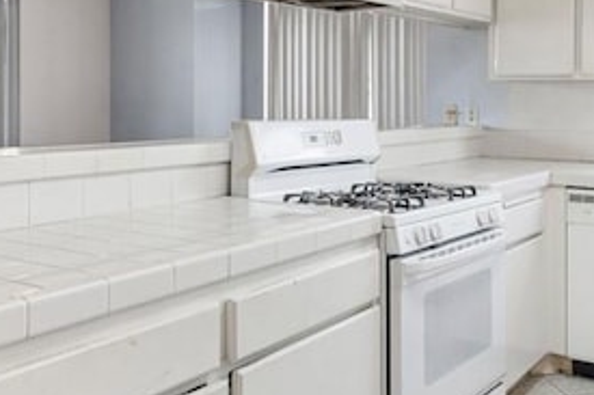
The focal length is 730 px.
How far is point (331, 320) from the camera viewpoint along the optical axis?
185 cm

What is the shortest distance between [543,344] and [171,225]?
6.15ft

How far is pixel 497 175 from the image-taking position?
2864mm

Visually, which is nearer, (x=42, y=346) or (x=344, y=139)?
(x=42, y=346)

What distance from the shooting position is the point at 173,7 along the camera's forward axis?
5952 millimetres

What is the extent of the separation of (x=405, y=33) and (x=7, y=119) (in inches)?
135

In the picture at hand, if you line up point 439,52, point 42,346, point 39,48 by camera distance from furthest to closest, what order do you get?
1. point 39,48
2. point 439,52
3. point 42,346

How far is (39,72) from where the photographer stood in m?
6.03

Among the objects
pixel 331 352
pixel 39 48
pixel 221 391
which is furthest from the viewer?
pixel 39 48

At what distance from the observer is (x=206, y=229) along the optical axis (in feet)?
5.88

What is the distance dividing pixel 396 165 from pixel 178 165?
1.21m

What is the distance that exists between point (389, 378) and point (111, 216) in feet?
2.84

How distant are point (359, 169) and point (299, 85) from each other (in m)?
1.42

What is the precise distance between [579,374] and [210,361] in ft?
7.04

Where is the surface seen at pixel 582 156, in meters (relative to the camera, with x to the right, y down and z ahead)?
(1.43, -0.20, 3.51)

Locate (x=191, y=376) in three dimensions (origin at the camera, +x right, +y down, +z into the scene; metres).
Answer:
(-0.20, 0.34, 1.49)

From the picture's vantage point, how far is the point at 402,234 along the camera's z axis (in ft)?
6.58

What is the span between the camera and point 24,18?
586cm

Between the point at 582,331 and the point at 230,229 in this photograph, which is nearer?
the point at 230,229

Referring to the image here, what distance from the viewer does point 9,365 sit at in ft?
3.97

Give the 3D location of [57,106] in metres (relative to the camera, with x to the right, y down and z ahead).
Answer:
(-1.92, -0.76, 6.17)

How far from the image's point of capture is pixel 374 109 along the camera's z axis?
388 centimetres

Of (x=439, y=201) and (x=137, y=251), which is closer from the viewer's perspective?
(x=137, y=251)
